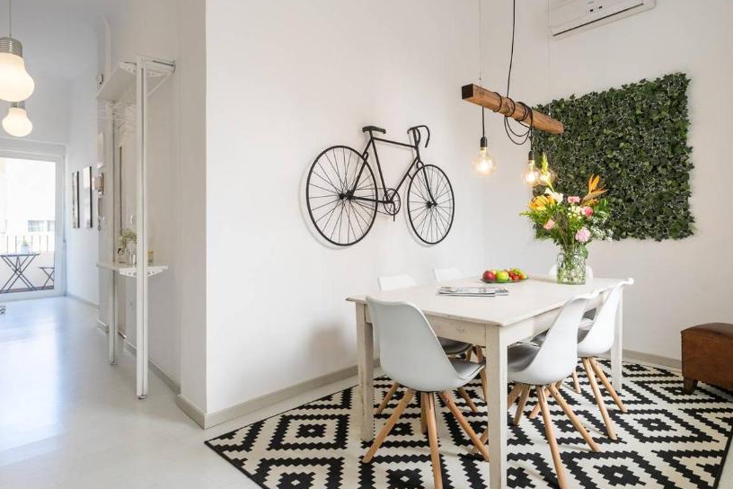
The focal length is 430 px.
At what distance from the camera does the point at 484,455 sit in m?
2.16

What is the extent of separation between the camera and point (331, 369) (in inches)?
129

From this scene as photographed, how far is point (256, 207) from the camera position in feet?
9.12

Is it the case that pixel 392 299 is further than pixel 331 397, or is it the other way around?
pixel 331 397

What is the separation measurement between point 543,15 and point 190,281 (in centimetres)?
399

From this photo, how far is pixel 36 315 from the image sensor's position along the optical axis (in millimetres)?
5835

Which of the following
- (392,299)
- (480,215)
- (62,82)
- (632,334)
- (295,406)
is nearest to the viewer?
(392,299)

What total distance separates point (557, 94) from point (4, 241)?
26.9ft

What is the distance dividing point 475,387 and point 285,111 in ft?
7.68

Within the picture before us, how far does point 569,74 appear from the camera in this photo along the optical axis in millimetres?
3940

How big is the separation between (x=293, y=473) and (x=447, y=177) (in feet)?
10.3

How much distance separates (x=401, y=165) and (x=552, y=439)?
2547 millimetres

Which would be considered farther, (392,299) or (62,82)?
(62,82)

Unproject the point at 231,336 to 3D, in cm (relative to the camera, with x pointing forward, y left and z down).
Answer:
(268, 82, 56)

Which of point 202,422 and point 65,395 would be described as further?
point 65,395

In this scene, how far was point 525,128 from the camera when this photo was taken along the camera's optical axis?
4.44m

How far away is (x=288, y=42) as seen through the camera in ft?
9.48

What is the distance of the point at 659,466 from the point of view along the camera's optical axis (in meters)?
2.06

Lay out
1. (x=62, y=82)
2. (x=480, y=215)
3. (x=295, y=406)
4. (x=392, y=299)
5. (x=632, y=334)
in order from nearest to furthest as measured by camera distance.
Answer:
(x=392, y=299) < (x=295, y=406) < (x=632, y=334) < (x=480, y=215) < (x=62, y=82)

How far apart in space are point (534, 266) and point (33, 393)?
13.9ft

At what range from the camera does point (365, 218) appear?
11.7 ft

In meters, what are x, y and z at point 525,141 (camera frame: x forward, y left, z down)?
(4.20, -1.57, -1.02)

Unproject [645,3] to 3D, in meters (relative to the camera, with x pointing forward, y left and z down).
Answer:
(3.35, -2.26, -1.95)
